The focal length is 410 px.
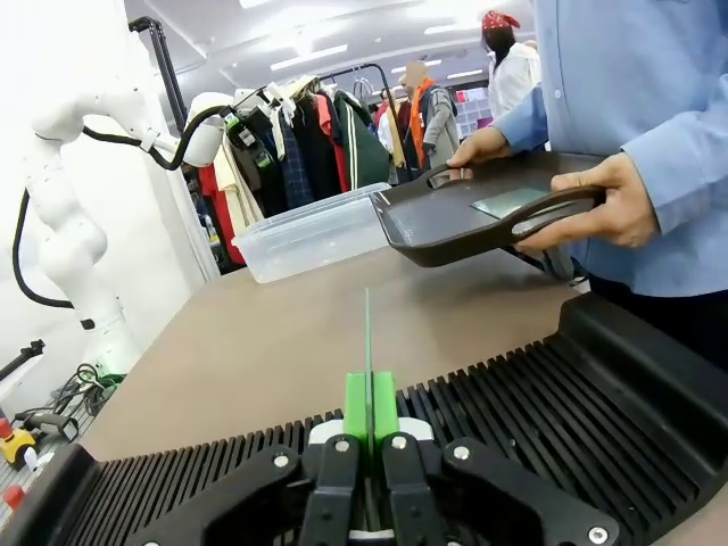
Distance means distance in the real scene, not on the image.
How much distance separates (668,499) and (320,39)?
5356 millimetres

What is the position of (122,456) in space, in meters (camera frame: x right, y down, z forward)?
(-0.236, 0.170, 0.325)

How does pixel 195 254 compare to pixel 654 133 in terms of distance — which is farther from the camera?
pixel 195 254

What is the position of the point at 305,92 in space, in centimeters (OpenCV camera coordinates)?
(-30.0, -96.1, 191.7)

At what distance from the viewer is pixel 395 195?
2.135ft

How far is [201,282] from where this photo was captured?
2.10 m

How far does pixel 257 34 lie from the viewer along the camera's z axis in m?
3.63

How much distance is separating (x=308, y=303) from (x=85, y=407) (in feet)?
1.97

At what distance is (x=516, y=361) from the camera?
0.28m

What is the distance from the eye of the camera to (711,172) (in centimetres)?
24.4

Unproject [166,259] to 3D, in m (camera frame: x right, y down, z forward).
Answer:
(-0.987, -0.110, 1.881)

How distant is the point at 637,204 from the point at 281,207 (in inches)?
73.22

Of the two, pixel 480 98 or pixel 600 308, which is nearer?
pixel 600 308

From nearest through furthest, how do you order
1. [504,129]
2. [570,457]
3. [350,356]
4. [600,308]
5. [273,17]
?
[570,457] → [600,308] → [350,356] → [504,129] → [273,17]

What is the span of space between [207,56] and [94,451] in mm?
4474

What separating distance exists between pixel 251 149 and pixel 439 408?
26.11 inches

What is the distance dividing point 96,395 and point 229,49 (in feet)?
13.68

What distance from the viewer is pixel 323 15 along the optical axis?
3665 mm

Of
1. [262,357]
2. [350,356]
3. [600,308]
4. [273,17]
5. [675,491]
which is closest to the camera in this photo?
[675,491]

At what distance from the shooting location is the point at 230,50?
3.81 meters

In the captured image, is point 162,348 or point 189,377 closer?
point 189,377

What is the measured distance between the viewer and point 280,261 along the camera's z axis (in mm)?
763

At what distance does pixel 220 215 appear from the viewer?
2.07 m
